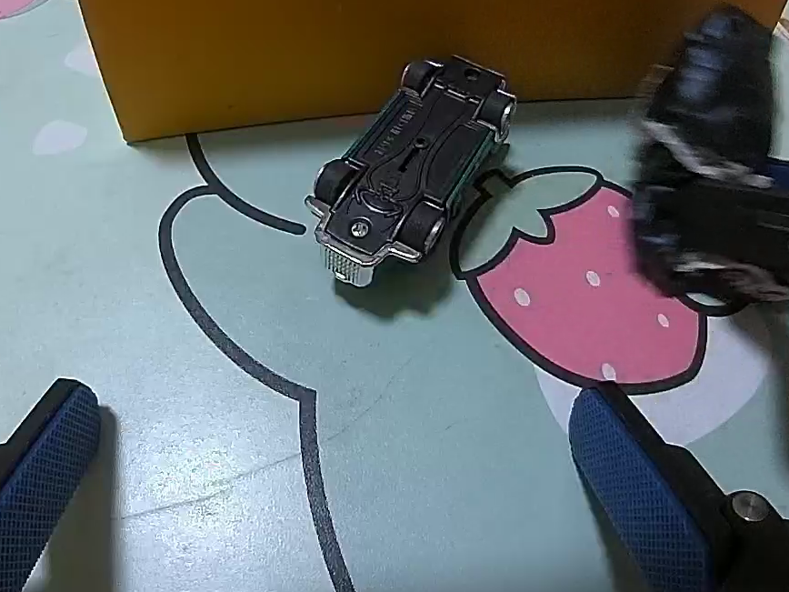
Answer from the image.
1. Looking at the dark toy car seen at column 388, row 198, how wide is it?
around 1.1 inches
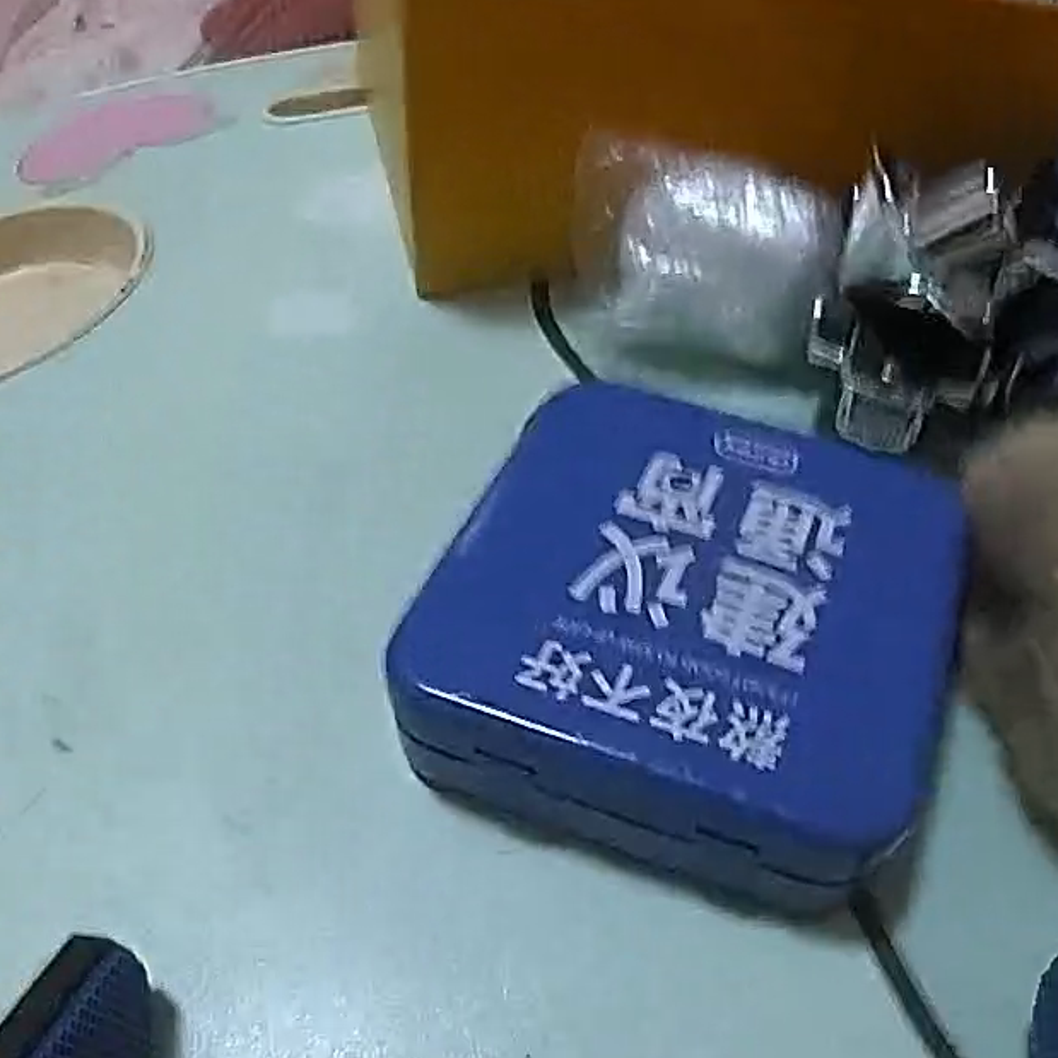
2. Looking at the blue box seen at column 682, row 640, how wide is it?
around 2.8 inches
